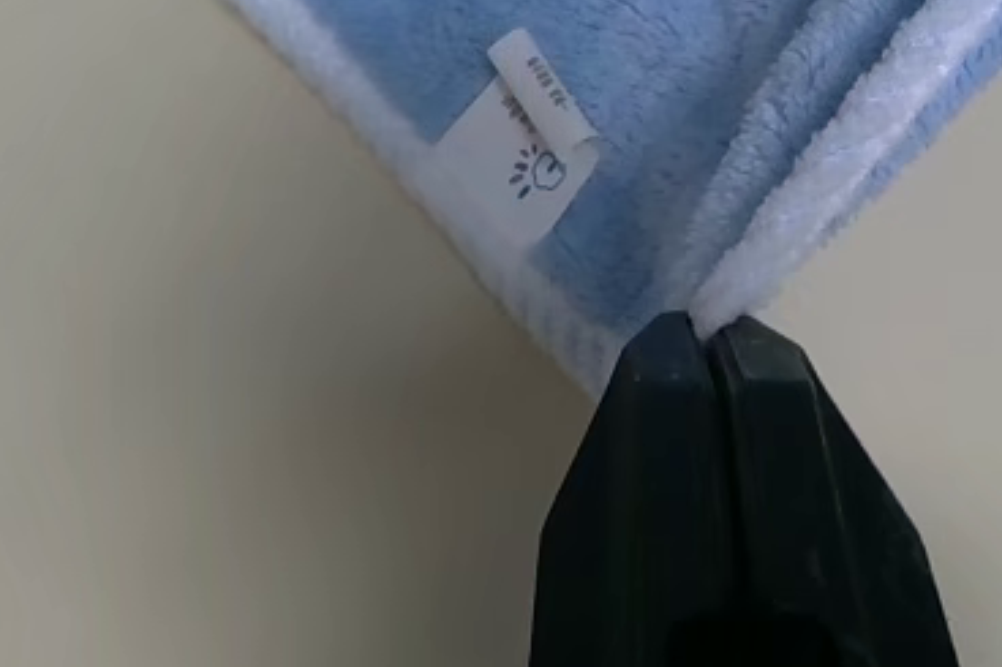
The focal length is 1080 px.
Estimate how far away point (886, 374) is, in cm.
16.6
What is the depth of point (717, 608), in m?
0.072
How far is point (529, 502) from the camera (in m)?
0.166
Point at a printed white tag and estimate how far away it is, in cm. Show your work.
Position in the image: (499, 159)
Edges: (463, 195), (568, 96)
Apparent span = sqrt((568 - 463)**2 + (195 - 96)**2) = 144 px
Real span ~ 2.1 cm
Depth = focal length * real span / apparent span = 1080 * 2.1 / 144 = 15.8 cm
